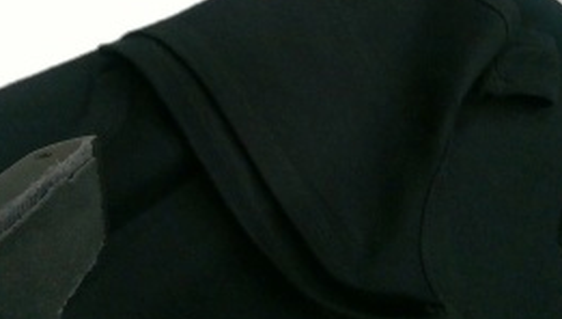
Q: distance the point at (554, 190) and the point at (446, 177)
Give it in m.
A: 0.06 metres
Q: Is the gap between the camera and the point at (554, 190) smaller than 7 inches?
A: no
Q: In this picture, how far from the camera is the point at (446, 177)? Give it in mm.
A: 228 millimetres
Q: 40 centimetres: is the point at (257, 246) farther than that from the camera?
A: no
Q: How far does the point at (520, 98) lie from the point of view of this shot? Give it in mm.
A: 270 millimetres
